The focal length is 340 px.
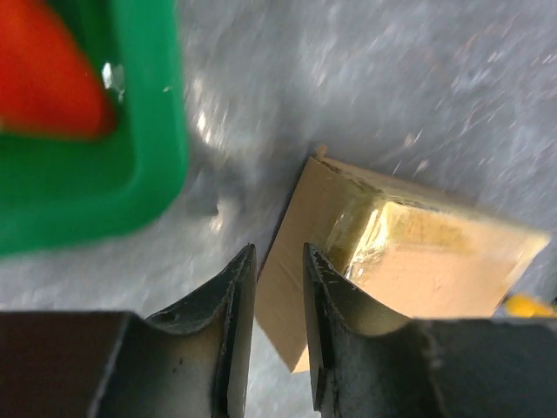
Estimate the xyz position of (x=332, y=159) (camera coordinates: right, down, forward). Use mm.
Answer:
(25, -26, 177)

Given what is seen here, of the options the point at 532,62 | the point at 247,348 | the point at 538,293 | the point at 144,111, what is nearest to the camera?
the point at 144,111

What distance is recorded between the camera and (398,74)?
0.175 m

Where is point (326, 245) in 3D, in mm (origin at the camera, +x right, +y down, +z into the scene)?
(19, 15, 149)

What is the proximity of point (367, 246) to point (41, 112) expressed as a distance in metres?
0.115

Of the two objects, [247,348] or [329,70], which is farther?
[329,70]

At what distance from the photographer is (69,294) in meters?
0.144

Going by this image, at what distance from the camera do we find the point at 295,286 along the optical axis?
0.543 ft

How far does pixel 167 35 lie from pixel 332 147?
120 mm

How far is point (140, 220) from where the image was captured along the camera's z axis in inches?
3.09

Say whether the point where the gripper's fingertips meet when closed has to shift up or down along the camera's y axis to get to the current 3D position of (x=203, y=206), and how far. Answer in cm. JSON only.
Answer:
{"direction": "up", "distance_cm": 2.1}

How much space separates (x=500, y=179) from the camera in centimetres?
27.2

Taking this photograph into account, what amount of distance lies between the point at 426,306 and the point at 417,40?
0.463 ft

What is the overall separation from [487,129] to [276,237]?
0.168 metres

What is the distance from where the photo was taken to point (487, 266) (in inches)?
7.97

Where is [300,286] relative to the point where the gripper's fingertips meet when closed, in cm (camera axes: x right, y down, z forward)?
(1.0, 1.7, 1.3)

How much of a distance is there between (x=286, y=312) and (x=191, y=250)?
0.055m

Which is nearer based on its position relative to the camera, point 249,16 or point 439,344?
point 439,344

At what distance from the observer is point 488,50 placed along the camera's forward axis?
0.654 feet

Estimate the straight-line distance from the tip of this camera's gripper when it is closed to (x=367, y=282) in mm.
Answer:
41

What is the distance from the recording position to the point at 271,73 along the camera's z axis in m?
0.143

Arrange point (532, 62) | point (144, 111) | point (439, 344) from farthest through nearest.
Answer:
point (532, 62) → point (144, 111) → point (439, 344)

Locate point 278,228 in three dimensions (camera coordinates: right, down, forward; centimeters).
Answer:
(-0.3, 1.0, 18.4)

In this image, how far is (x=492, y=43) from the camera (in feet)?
0.649

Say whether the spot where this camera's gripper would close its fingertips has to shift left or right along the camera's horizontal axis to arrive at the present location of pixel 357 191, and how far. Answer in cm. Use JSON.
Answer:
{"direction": "right", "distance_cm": 3.3}

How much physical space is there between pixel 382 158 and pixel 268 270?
91 mm

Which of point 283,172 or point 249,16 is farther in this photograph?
point 283,172
